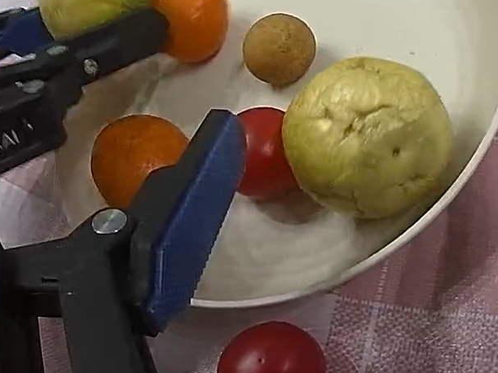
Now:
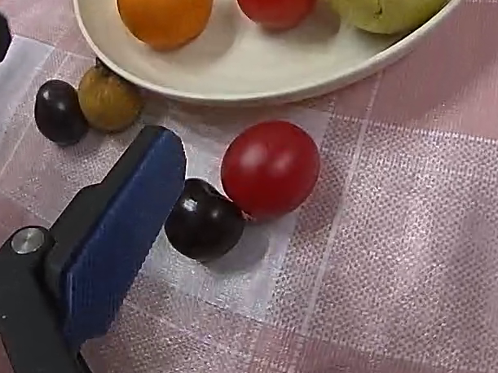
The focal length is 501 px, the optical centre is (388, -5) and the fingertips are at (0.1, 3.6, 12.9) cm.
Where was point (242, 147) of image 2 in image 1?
[237, 353]
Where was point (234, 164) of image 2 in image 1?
[230, 371]
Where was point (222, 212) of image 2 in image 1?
out of view
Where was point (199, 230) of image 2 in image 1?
out of view
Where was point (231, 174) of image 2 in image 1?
out of view
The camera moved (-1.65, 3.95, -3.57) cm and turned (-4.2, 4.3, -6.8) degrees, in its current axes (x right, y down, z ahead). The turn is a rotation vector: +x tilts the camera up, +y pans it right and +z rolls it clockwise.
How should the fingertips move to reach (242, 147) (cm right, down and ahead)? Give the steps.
In image 1: (237, 353)
Lens distortion: too large to triangulate
Depth by eye ≈ 14.4 cm
Right of the camera ≈ -4.5 cm
Down from the camera ≈ 4.7 cm
From the fingertips = (right, down, depth) - fingertips = (-4.5, 4.7, 14.4) - (0.1, 3.6, 12.9) = (-4.6, 1.1, 1.5) cm
Would the fingertips close on that exact spot? maybe
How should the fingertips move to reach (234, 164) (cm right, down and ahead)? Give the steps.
In image 1: (230, 371)
Lens distortion: too large to triangulate
Depth by eye ≈ 14.2 cm
Right of the camera ≈ -4.7 cm
Down from the camera ≈ 5.2 cm
From the fingertips = (right, down, depth) - fingertips = (-4.7, 5.2, 14.2) - (0.1, 3.6, 12.9) = (-4.8, 1.6, 1.3) cm
Would the fingertips close on that exact spot? no
